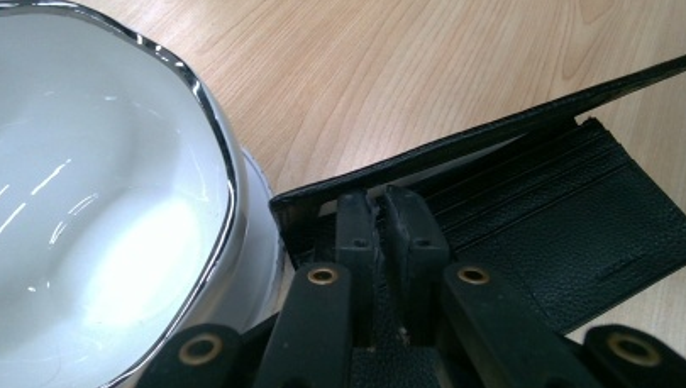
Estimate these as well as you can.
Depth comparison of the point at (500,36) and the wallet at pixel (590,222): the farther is the point at (500,36).
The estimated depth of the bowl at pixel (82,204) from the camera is 17 cm.
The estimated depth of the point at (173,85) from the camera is 13 cm.
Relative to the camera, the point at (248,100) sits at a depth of 23 cm.
